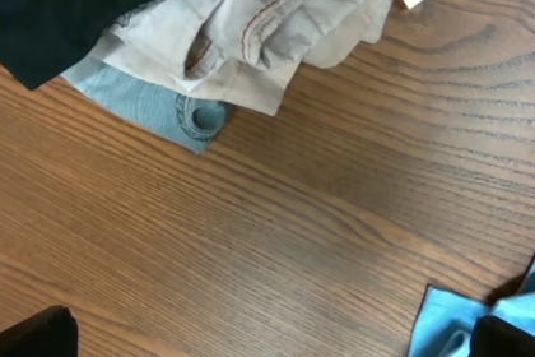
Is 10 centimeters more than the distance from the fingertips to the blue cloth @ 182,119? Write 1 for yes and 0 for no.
0
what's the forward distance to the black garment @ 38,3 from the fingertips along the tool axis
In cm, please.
I'd say 12.1 centimeters.
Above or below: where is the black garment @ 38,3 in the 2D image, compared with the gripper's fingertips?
In the 2D image, the black garment @ 38,3 is above the gripper's fingertips.
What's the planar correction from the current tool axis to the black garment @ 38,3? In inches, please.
Go 4.0 inches left and 2.5 inches up.
